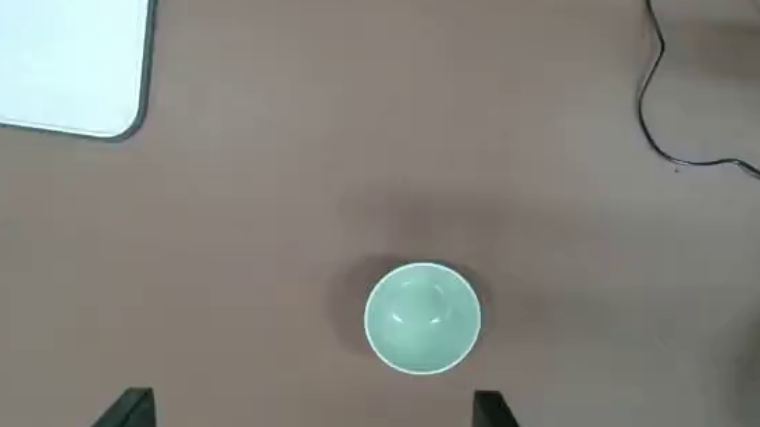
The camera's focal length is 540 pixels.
Quick one: depth of the small green bowl at pixel (x=421, y=310)? No need to be exact.
594 millimeters
Tell me which way, left or right, the TCP should go for the small green bowl at pixel (x=421, y=310).
Right
